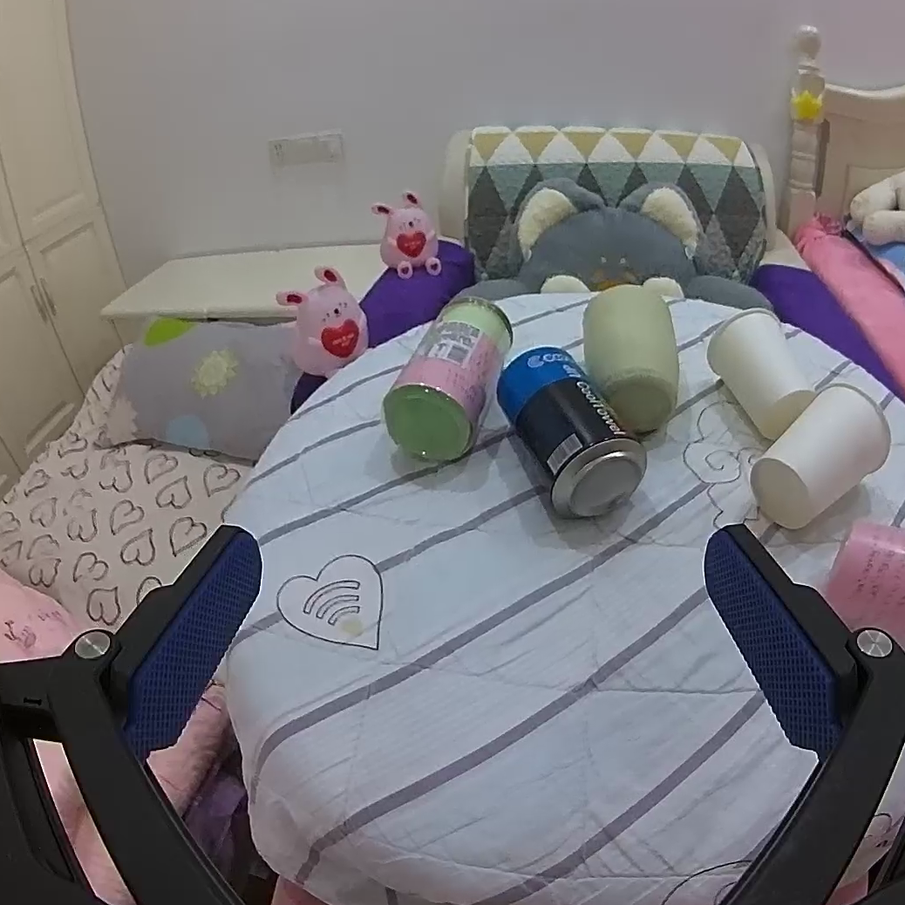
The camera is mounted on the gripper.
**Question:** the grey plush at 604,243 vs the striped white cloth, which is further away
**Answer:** The grey plush.

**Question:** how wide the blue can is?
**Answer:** About 55 mm.

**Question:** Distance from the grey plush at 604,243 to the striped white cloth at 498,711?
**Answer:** About 885 mm.

